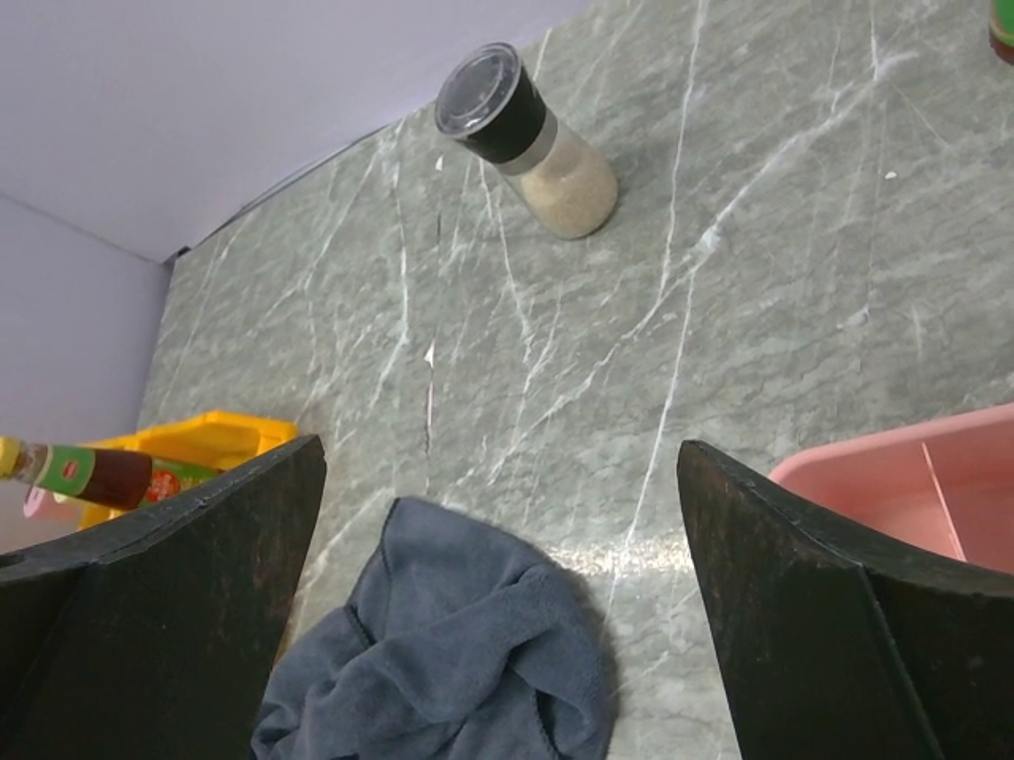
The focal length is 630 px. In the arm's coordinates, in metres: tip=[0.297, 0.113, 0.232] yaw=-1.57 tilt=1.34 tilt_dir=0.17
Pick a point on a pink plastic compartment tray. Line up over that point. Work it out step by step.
Pink plastic compartment tray: pixel (903, 486)
Going straight down, the gripper lands at: (771, 556)
Error right in the picture ≈ 0.066 m
Error up in the picture ≈ 0.021 m
Picture right, in the arm's axes = (cos(yaw), sin(yaw)) = (cos(-1.57), sin(-1.57)) = (0.001, -1.000)
Picture up, in the arm's axes = (-sin(yaw), cos(yaw)) = (1.000, 0.001)
Move = error right * picture right + error up * picture up = 0.066 * (0.001, -1.000) + 0.021 * (1.000, 0.001) = (0.021, -0.066) m
Goal = tip + move = (0.297, 0.113) + (0.021, -0.066) = (0.318, 0.047) m
Length of the move = sqrt(0.021^2 + (-0.066)^2) = 0.069 m
Lined up already (within 0.02 m)? 0.069 >= 0.02, so no
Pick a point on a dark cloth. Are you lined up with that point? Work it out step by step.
Dark cloth: pixel (460, 653)
Going straight down, the gripper lands at: (771, 556)
Error right in the picture ≈ -0.175 m
Error up in the picture ≈ -0.045 m
Picture right, in the arm's axes = (cos(yaw), sin(yaw)) = (cos(-1.57), sin(-1.57)) = (0.001, -1.000)
Picture up, in the arm's axes = (-sin(yaw), cos(yaw)) = (1.000, 0.001)
Move = error right * picture right + error up * picture up = -0.175 * (0.001, -1.000) + (-0.045) * (1.000, 0.001) = (-0.045, 0.175) m
Goal = tip + move = (0.297, 0.113) + (-0.045, 0.175) = (0.252, 0.288) m
Length of the move = sqrt((-0.045)^2 + 0.175^2) = 0.181 m
Lined up (within 0.02 m)? 0.181 >= 0.02, so no
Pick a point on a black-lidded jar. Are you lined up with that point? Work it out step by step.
Black-lidded jar: pixel (491, 110)
Going straight down, the gripper lands at: (771, 556)
Error right in the picture ≈ -0.077 m
Error up in the picture ≈ 0.234 m
Picture right, in the arm's axes = (cos(yaw), sin(yaw)) = (cos(-1.57), sin(-1.57)) = (0.001, -1.000)
Picture up, in the arm's axes = (-sin(yaw), cos(yaw)) = (1.000, 0.001)
Move = error right * picture right + error up * picture up = -0.077 * (0.001, -1.000) + 0.234 * (1.000, 0.001) = (0.234, 0.077) m
Goal = tip + move = (0.297, 0.113) + (0.234, 0.077) = (0.531, 0.190) m
Length of the move = sqrt(0.234^2 + 0.077^2) = 0.246 m
Lined up (within 0.02 m)? 0.246 >= 0.02, so no
